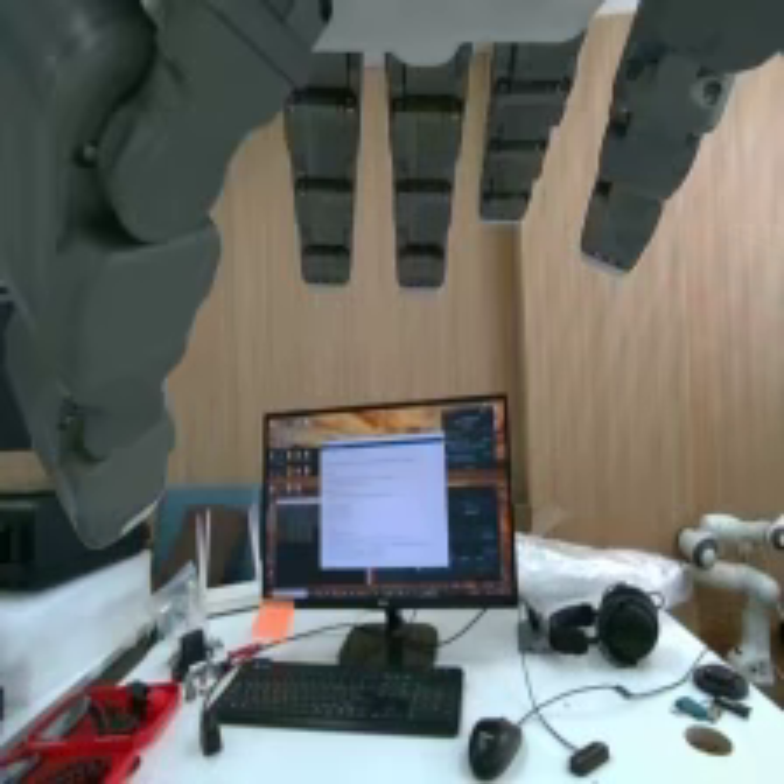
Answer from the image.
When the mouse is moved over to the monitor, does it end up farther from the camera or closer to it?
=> Farther.
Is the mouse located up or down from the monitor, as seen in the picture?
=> Down.
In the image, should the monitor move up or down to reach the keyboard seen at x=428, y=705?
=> Down.
